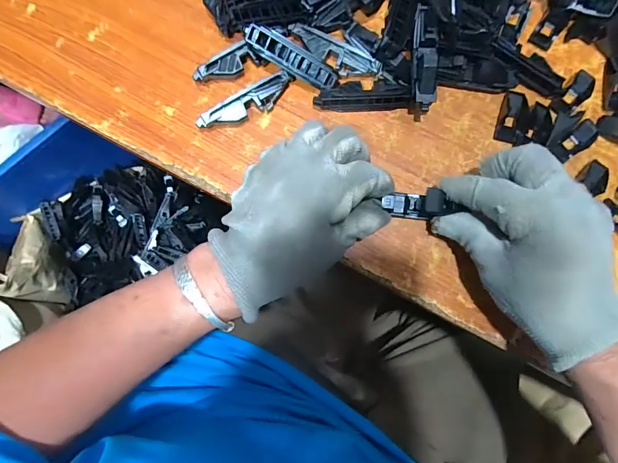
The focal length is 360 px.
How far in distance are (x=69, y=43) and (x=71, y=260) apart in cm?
52.5

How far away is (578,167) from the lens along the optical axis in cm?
28.9

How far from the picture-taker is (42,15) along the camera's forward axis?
29.7cm

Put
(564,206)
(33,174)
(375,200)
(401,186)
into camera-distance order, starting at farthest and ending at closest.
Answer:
(33,174), (401,186), (375,200), (564,206)

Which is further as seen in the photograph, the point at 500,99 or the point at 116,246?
the point at 116,246

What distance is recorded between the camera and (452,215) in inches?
10.14

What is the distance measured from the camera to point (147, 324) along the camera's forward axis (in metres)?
0.232

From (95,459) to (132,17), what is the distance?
12.90 inches

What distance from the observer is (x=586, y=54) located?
30.1 cm

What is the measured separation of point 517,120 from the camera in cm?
29.1

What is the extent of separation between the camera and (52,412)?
220 millimetres

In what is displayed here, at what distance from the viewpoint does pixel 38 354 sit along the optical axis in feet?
0.757

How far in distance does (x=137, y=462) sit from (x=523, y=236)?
0.264 metres

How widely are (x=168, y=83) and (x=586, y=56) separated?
1.153ft

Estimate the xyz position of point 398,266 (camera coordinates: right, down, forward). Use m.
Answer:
(0.071, 0.028, 0.282)

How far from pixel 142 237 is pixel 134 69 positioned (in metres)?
0.467

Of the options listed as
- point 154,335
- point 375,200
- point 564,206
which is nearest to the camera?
point 564,206

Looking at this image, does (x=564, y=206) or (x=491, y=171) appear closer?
(x=564, y=206)

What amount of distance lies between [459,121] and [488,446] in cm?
35.3

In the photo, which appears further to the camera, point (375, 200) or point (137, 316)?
point (375, 200)

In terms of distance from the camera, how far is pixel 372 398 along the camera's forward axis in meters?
0.391

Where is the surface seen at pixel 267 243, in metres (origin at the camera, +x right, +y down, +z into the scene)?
(-0.026, 0.008, 0.224)

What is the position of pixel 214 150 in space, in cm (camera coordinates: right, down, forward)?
(-7.7, -6.6, 29.0)
